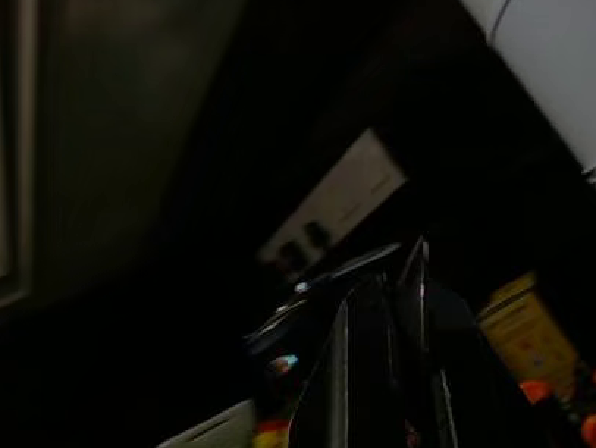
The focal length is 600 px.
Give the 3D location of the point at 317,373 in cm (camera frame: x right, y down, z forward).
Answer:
(0.3, 2.1, 8.2)

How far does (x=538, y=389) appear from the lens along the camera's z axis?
461 mm

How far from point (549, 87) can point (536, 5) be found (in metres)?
0.048

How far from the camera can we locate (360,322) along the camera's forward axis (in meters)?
0.088

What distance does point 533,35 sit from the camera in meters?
0.305

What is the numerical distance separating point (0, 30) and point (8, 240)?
45.4 centimetres

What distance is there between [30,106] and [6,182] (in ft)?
0.678

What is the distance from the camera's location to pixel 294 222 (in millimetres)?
905

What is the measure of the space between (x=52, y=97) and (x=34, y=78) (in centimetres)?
4.9

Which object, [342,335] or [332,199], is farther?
[332,199]

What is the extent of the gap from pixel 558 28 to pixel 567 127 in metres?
0.064

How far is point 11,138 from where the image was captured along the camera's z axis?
75.9 cm

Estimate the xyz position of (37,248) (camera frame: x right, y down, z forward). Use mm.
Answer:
(-419, 38, 987)

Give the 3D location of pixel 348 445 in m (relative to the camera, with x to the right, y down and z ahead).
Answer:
(0.006, 0.026, 0.069)

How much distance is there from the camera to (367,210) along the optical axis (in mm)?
771

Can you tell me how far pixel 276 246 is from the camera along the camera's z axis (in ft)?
3.181

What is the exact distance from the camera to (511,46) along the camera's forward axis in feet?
1.081

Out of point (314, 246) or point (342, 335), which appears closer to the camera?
point (342, 335)

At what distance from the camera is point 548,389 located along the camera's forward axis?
454 millimetres

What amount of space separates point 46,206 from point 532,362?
697 millimetres
